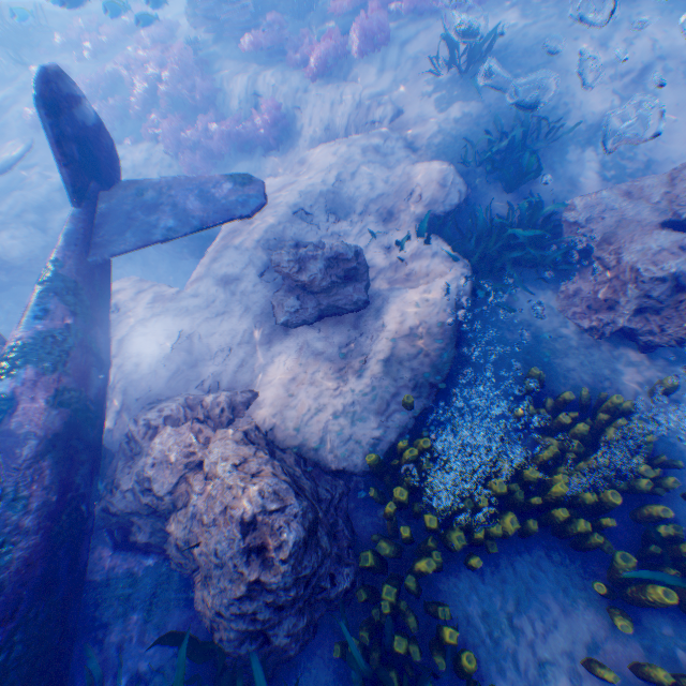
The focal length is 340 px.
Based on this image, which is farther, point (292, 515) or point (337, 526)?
point (337, 526)

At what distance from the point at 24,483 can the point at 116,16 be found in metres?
12.2

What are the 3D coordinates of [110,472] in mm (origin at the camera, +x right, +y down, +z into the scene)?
(-2926, 1628, 4324)

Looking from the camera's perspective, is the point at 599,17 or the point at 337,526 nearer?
the point at 337,526

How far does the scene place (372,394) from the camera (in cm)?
438

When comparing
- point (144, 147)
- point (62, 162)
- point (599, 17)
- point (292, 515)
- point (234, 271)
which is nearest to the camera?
point (292, 515)

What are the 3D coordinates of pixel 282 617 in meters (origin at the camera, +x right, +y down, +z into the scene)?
(-0.54, 2.43, 3.04)

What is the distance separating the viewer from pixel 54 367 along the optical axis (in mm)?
3820

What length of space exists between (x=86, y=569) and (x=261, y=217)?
5.87 metres

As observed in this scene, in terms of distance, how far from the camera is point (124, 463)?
14.1 feet

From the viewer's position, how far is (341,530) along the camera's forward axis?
387 centimetres

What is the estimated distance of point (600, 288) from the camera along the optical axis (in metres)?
5.30

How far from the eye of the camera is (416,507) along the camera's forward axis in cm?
375

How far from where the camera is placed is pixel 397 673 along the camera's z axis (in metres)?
3.09

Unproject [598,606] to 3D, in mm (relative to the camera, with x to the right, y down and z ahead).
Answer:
(2553, 2628, 3426)

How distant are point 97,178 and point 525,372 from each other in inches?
284

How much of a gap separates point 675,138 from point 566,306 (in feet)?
15.6

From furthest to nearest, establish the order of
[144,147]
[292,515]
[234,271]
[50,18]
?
[50,18] → [144,147] → [234,271] → [292,515]

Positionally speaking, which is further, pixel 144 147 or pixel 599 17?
pixel 144 147

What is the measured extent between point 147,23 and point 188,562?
42.2 feet

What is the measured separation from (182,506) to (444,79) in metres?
10.7

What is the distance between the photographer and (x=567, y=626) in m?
3.36

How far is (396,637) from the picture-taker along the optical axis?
3.05 metres
